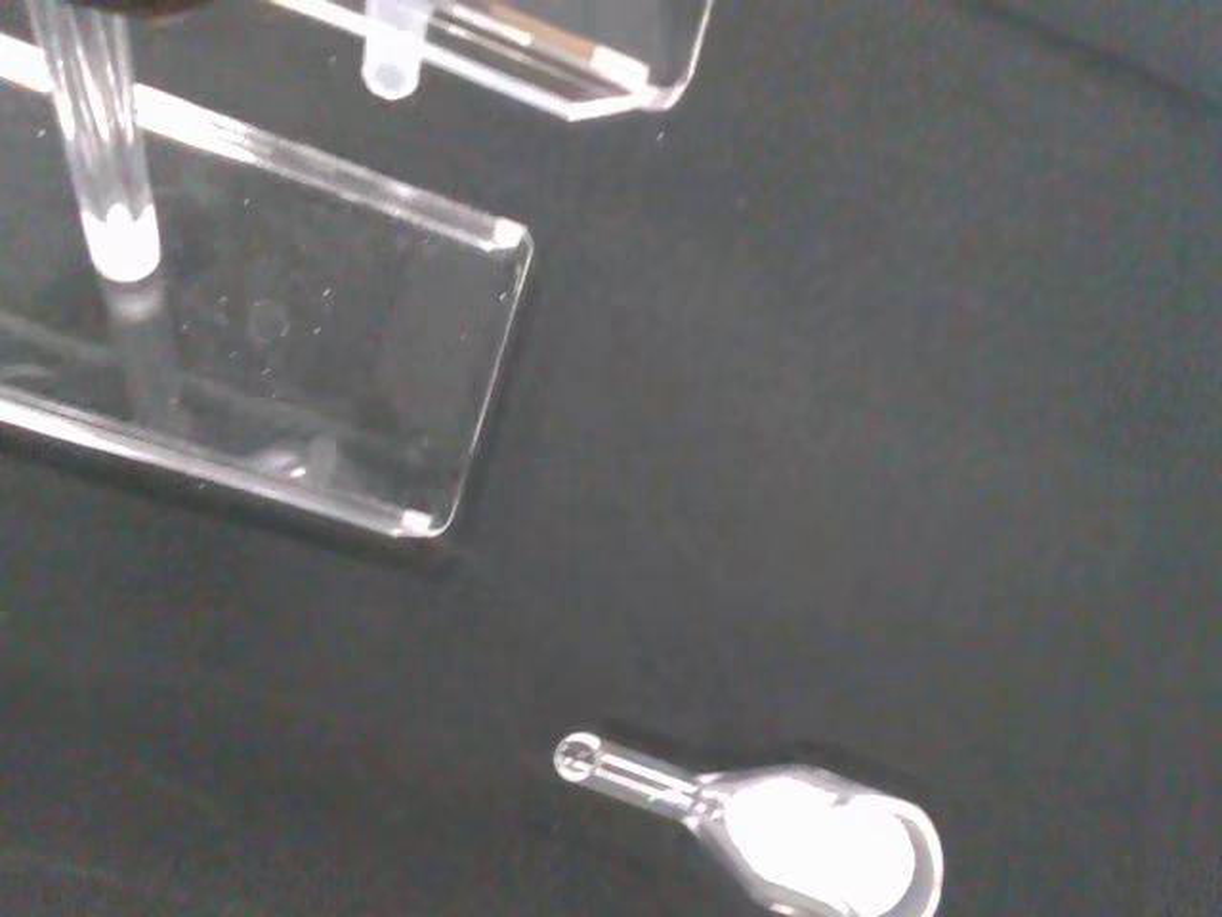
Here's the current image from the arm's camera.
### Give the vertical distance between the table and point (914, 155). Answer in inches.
About 0.0 inches

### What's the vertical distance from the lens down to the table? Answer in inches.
About 12.0 inches

